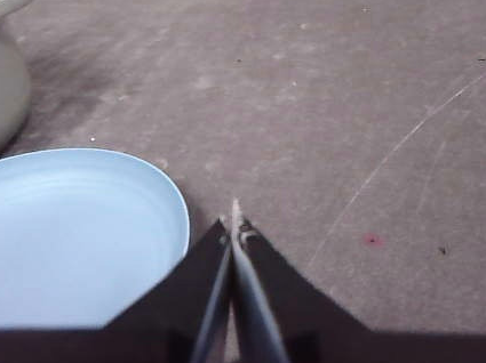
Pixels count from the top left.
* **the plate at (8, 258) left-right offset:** Left by 130 mm.
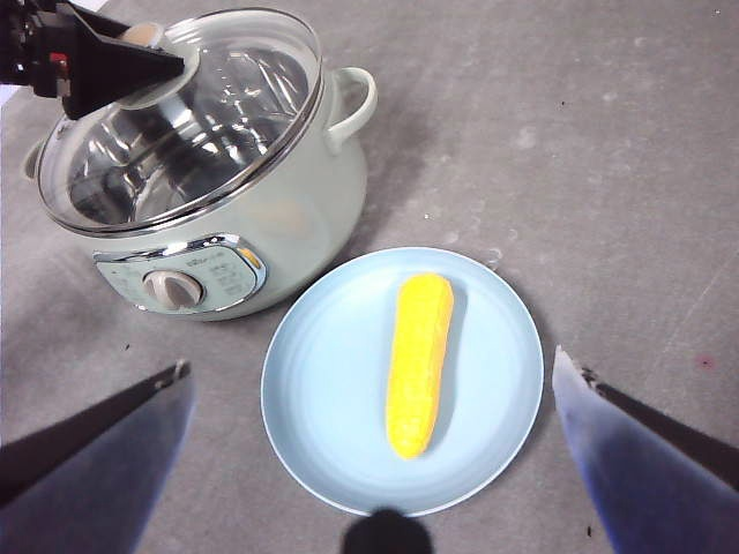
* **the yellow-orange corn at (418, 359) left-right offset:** Right by 27 mm.
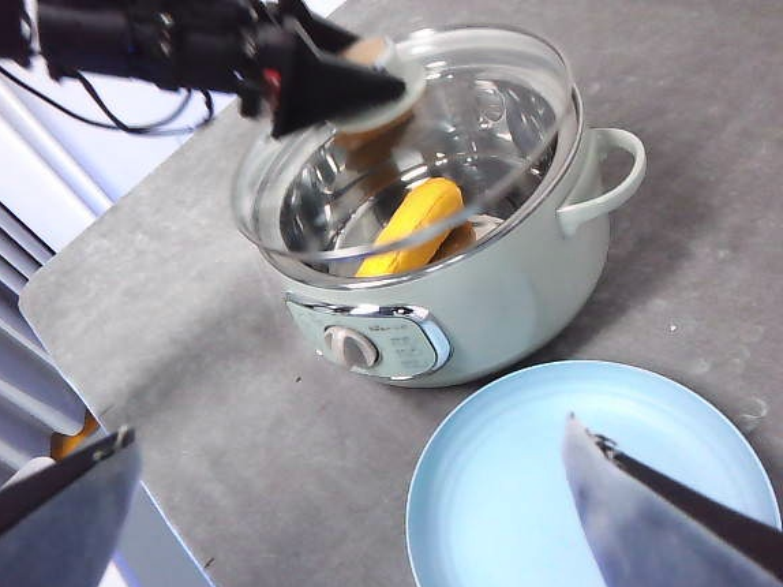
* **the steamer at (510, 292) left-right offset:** Right by 94 mm.
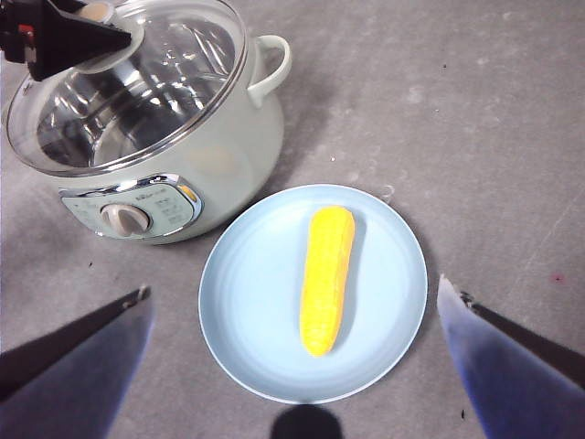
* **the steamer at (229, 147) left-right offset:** Left by 60 mm.
